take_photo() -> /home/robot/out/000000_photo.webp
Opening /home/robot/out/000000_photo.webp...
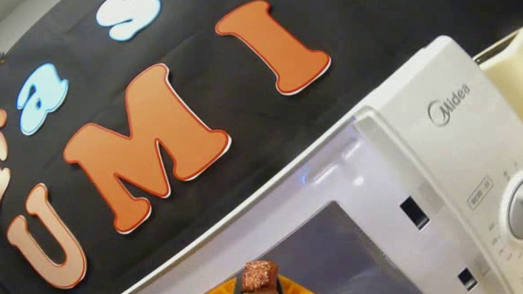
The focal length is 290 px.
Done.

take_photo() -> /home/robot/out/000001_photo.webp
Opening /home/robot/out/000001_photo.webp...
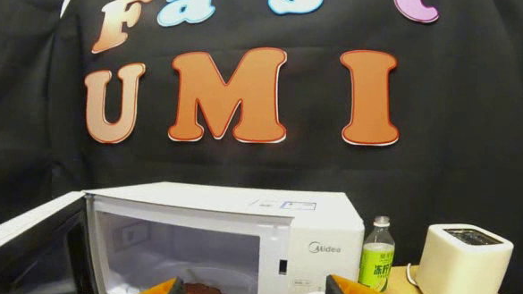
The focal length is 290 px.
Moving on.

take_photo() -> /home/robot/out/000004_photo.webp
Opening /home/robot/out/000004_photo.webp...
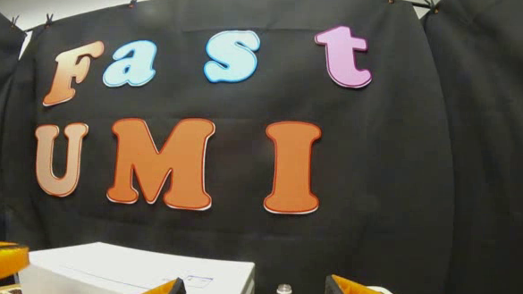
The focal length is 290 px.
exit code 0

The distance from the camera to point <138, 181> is 0.834 metres.
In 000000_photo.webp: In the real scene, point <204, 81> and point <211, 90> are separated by 0.030 metres, point to point.
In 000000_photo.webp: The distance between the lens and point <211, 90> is 0.622 metres.
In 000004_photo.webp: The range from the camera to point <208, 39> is 0.944 metres.
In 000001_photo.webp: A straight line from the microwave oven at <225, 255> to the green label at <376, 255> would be 0.308 metres long.
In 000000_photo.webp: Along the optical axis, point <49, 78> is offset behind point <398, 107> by 0.533 metres.
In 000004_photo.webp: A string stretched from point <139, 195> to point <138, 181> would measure 0.052 metres.
